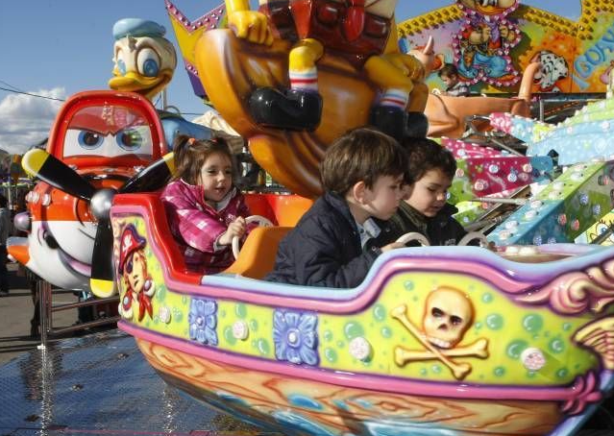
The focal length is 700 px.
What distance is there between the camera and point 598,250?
5.21 feet

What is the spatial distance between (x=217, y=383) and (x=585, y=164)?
2593 millimetres

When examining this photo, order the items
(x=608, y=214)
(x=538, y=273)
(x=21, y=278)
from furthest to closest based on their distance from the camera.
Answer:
(x=21, y=278)
(x=608, y=214)
(x=538, y=273)

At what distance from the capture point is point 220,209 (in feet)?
9.36

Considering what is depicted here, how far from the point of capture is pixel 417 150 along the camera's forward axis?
246cm

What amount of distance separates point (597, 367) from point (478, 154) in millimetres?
4528

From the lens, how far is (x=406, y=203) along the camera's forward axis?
8.21 ft

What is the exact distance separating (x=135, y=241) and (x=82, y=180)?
1.36m

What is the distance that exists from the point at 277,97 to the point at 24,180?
27.5 m

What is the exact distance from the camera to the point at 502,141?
8211 mm

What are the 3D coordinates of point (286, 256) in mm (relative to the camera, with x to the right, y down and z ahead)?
(-58, 111, 2004)

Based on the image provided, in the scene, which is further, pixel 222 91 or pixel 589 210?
pixel 589 210

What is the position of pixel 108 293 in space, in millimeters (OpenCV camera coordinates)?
(-1025, 389, 3581)

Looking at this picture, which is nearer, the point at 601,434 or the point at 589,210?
the point at 601,434

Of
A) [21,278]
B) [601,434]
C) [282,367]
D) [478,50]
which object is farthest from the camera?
[478,50]

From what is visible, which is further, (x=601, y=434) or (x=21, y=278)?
(x=21, y=278)

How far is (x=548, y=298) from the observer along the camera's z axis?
1.53 metres

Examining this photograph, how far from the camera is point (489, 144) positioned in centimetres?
790

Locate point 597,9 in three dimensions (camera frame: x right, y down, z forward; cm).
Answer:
(546, -394, 1341)

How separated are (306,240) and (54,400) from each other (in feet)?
5.29

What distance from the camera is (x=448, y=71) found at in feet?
36.3

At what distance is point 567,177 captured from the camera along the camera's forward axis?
3.77 m

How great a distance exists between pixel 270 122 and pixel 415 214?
79 cm
